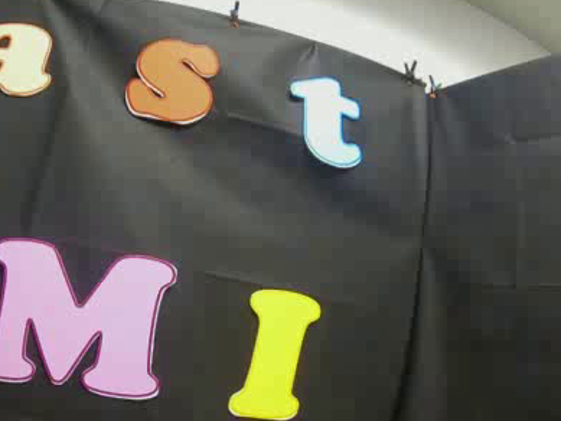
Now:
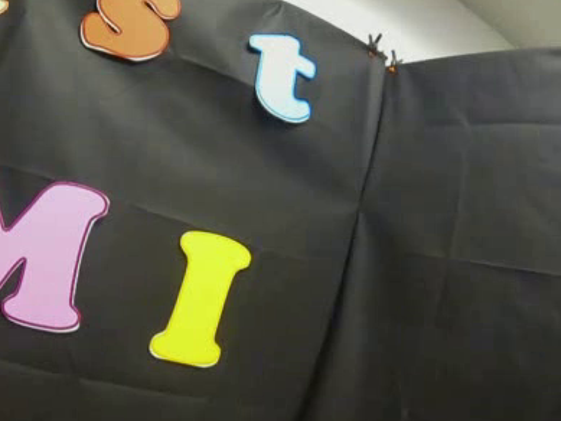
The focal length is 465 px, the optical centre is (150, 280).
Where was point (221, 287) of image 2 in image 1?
[294, 341]
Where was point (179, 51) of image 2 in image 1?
[224, 109]
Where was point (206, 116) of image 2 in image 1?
[260, 171]
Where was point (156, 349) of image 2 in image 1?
[235, 407]
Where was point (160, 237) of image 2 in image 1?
[230, 299]
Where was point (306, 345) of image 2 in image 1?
[384, 388]
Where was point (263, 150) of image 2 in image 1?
[320, 199]
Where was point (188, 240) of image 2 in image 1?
[257, 299]
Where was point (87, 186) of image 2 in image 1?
[154, 257]
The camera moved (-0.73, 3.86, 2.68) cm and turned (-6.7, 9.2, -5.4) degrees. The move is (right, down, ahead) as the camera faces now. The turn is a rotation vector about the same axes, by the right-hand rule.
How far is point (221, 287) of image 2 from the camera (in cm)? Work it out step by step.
Same point in image 1: (294, 341)
Lens distortion: too large to triangulate
Estimated depth: about 103.0 cm
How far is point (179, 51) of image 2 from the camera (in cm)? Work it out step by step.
Same point in image 1: (224, 109)
Lens distortion: too large to triangulate
Estimated depth: about 101.9 cm
